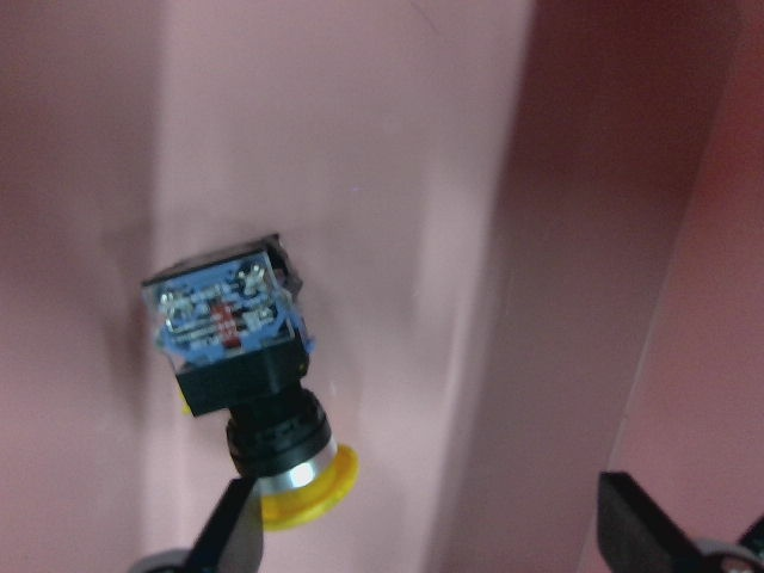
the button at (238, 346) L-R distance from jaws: Left: 1.9 in.
